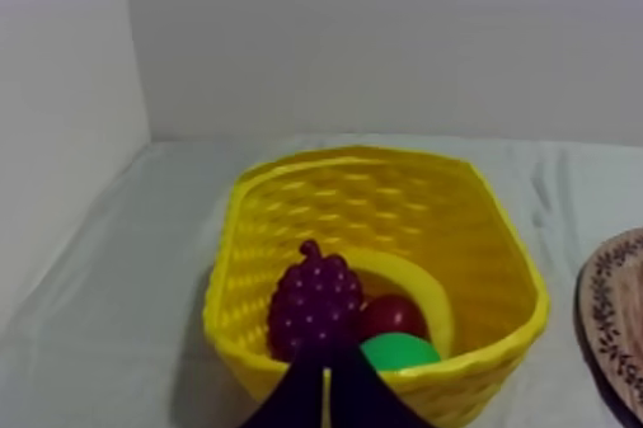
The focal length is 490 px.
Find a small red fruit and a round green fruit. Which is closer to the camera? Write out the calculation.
Small red fruit: pixel (395, 316), depth ≈ 32.8 cm
Round green fruit: pixel (402, 352), depth ≈ 28.1 cm
Comparison: 28.1 < 32.8
Answer: round green fruit
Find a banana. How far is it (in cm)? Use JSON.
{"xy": [428, 286], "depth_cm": 38.0}
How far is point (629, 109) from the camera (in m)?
0.606
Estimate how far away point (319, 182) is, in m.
0.411
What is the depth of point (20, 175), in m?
0.456
